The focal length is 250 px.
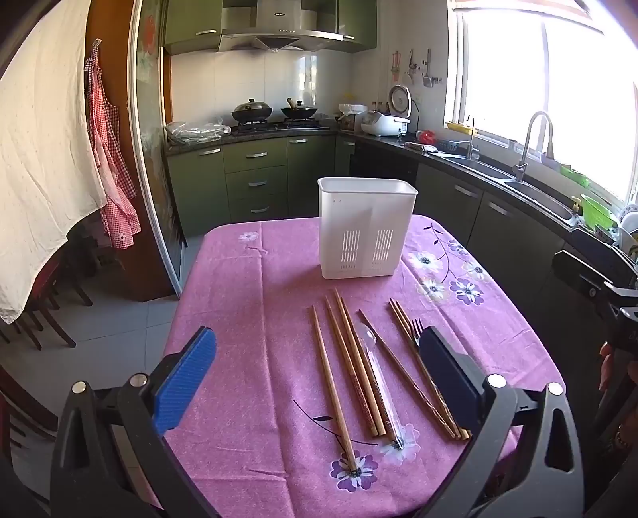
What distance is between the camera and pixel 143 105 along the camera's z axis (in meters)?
0.86

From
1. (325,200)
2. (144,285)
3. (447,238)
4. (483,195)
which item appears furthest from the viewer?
(144,285)

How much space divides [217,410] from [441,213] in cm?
115.9

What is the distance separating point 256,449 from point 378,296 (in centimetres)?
28.4

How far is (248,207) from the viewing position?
1819mm

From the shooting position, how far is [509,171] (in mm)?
1035

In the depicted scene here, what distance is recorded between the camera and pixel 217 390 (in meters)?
0.24

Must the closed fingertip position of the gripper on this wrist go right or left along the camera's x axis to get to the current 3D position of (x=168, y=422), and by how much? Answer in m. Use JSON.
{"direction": "left", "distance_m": 0.048}

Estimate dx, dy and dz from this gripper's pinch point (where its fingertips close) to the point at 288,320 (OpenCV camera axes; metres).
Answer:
(-0.040, 0.049, 0.210)

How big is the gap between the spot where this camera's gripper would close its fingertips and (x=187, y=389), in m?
0.08

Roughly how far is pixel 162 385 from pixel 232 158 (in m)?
1.75

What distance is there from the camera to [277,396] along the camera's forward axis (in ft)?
0.81

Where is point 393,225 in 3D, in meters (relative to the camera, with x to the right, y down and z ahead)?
(0.116, -0.054, 0.356)

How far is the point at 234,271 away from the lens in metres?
0.42

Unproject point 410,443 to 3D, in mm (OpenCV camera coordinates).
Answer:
(100, 195, 194)

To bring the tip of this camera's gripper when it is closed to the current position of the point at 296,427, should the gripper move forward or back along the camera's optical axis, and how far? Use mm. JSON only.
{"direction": "forward", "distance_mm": 85}

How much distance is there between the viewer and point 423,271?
0.43m

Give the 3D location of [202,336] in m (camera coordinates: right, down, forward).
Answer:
(-0.048, 0.031, 0.091)

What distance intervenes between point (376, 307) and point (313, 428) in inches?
8.08

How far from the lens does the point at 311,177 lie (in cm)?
187.8

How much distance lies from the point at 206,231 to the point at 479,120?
2202mm

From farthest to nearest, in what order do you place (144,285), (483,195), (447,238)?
(144,285) > (483,195) > (447,238)

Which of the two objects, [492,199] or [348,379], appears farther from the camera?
[492,199]

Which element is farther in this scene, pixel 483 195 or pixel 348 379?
pixel 483 195

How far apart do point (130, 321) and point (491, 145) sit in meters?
2.44

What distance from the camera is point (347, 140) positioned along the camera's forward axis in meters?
1.61

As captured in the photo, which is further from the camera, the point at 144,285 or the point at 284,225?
the point at 144,285
